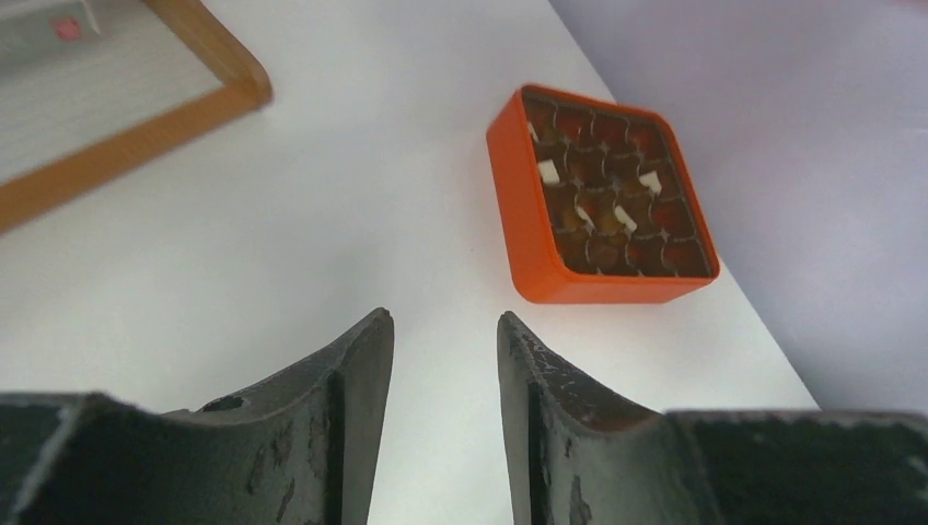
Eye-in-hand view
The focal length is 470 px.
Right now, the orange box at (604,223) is 27.9 centimetres from the gripper tips.
